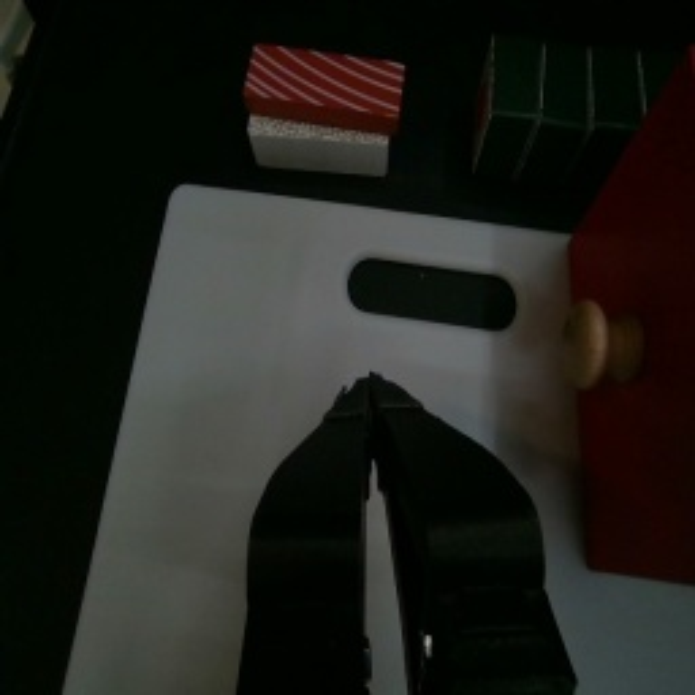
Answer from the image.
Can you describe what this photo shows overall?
A black gripper with its jaws closed points over a pale board in a dimly lit scene. A red object with a wooden knob stands on the right, and a few small box-like items sit beyond the board.
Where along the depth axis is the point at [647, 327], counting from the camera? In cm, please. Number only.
14.0
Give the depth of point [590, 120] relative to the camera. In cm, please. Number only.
19.4
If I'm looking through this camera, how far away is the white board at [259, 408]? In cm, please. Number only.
19.6
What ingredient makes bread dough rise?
Yeast
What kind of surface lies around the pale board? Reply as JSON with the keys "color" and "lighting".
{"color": "black", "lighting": "dim"}
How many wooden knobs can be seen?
There is one wooden knob.
